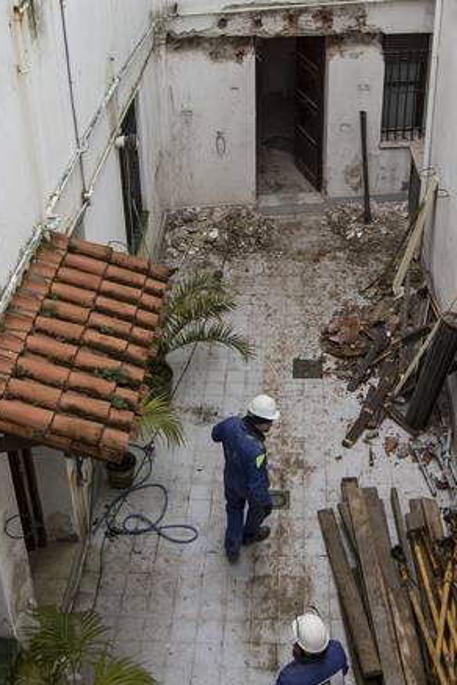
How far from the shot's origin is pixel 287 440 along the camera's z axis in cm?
897

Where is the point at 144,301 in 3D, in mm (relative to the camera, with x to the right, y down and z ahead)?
(-587, -303, 6347)

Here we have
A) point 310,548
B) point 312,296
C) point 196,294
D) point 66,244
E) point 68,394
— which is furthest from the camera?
point 312,296

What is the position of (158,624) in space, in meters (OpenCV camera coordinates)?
(-0.52, 2.16, 7.34)

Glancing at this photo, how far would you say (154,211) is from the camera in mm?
11204

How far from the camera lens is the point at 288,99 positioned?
1509 centimetres

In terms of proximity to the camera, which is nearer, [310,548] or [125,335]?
[125,335]

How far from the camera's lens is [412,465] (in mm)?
8599

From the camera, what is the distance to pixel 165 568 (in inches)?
306

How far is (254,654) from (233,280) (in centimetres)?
522

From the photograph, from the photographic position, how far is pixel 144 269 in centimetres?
669

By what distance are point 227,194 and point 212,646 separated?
7.04 m

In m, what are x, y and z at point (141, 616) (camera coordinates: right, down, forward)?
(-0.66, 2.12, 7.40)

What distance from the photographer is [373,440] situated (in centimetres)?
888

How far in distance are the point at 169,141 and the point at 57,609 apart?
7110 millimetres

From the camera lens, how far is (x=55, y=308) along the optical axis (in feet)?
19.1

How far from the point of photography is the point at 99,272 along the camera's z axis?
6.31 m

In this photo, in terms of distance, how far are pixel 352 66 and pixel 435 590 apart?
7.20 metres

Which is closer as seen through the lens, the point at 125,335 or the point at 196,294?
the point at 125,335

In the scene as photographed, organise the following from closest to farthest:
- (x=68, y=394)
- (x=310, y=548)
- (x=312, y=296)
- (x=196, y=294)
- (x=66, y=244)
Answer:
(x=68, y=394)
(x=66, y=244)
(x=310, y=548)
(x=196, y=294)
(x=312, y=296)

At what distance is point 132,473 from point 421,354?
9.86ft

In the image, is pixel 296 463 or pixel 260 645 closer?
pixel 260 645

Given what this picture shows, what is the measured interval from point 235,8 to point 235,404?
5238 millimetres
